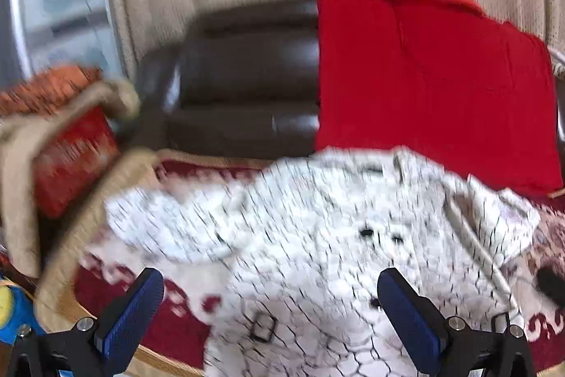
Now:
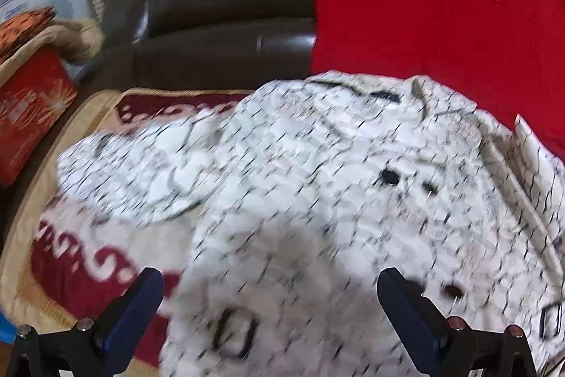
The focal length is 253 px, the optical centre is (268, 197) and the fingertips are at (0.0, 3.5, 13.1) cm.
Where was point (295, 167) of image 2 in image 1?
[302, 227]
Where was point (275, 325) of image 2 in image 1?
[287, 324]
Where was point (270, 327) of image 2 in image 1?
[284, 325]
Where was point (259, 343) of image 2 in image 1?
[278, 333]
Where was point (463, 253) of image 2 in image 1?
[421, 282]
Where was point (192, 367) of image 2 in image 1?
[233, 349]
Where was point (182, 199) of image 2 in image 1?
[224, 247]
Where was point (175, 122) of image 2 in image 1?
[213, 189]
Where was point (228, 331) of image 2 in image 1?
[259, 326]
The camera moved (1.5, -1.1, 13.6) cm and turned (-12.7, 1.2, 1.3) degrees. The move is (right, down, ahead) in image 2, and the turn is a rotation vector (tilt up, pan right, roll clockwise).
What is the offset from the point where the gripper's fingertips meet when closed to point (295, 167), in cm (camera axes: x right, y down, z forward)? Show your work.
Match in image 1: (302, 227)
Lens distortion: small
With the camera's turn undone = (302, 227) rotated by (12.7, -1.2, -1.3) degrees = (297, 170)
Disparity in y = 170 - 167 = 3 px, too small to triangulate
Estimated depth ≈ 29.4 cm
Right of the camera = (x - centre x) · depth / focal length = (295 - 268) · 29.4 / 253 = 3.1 cm
Down from the camera = (y - centre y) · depth / focal length = (167 - 197) · 29.4 / 253 = -3.5 cm
Offset = (right, down, depth) - fingertips = (3.1, -3.5, 29.4) - (0.0, 3.5, 13.1) = (3.1, -7.0, 16.3) cm
Between the fingers? no
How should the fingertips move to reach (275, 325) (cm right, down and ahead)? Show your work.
Match in image 1: (287, 324)
Lens distortion: too large to triangulate
Estimated depth ≈ 18.7 cm
Right of the camera ≈ 0.6 cm
Down from the camera ≈ 10.4 cm
Offset = (right, down, depth) - fingertips = (0.6, 10.4, 18.7) - (0.0, 3.5, 13.1) = (0.6, 6.9, 5.6) cm
Between the fingers? no
